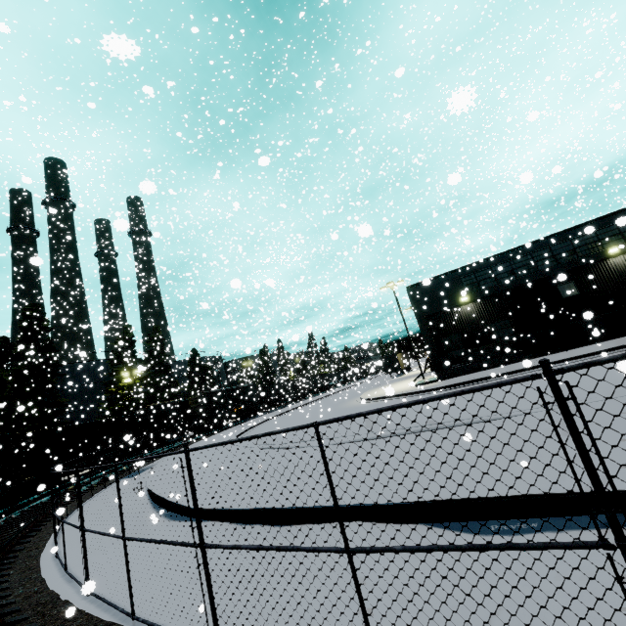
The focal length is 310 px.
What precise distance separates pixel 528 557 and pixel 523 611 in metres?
0.81

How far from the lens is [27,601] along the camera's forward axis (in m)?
5.82

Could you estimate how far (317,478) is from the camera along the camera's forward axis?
7945mm

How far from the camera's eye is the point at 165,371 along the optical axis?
150ft

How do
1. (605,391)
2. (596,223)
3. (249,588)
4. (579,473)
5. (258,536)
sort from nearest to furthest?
(249,588)
(579,473)
(258,536)
(605,391)
(596,223)

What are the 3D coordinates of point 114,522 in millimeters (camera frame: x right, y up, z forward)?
(-6269, -6640, 9906)

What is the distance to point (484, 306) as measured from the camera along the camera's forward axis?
23.6 m

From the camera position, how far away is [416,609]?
3184 mm

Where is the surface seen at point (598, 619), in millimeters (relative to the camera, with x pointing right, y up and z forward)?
(2345, -2522, 2574)

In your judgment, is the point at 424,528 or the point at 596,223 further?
the point at 596,223

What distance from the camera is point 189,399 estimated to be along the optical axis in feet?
128

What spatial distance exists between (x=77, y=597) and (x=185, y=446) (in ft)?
15.5

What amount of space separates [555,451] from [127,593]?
7777mm

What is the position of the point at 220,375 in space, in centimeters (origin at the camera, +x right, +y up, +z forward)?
(-1951, -1311, 6606)

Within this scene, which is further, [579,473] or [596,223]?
[596,223]

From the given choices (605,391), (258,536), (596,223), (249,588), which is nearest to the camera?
(249,588)

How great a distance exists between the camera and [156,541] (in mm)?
4031

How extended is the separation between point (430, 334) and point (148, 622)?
77.8ft

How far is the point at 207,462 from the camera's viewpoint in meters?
16.0

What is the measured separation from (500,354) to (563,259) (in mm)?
7883

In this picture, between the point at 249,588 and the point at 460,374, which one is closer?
the point at 249,588

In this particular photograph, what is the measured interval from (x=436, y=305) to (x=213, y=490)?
68.5ft

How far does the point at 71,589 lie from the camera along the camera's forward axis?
5938 mm
